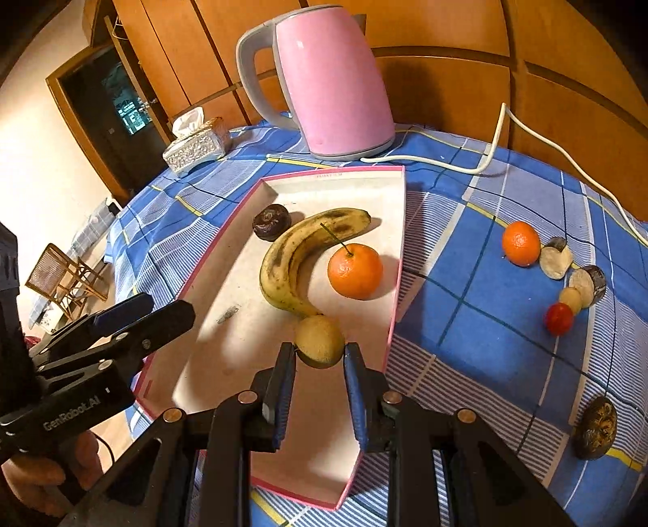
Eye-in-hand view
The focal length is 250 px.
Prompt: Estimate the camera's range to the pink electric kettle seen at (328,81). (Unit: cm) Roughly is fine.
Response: 24 cm

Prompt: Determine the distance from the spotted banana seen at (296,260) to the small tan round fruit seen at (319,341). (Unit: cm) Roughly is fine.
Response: 11 cm

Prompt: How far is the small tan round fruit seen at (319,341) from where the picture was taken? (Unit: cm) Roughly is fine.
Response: 12 cm

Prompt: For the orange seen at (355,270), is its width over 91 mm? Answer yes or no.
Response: no

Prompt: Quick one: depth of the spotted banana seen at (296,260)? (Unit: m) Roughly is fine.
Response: 0.21 m

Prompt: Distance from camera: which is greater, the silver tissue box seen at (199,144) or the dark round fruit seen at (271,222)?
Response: the silver tissue box

